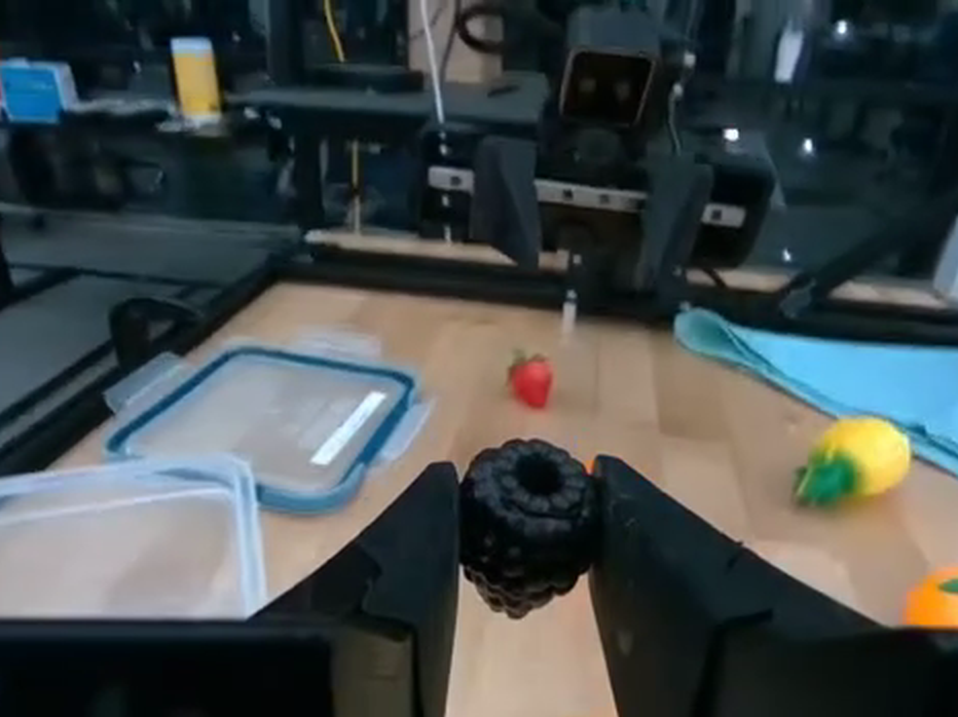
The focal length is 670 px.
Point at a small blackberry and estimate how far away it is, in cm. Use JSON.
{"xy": [529, 506], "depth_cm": 9.6}
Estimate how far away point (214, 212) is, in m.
3.564
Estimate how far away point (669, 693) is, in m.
0.070
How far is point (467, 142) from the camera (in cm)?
34.8
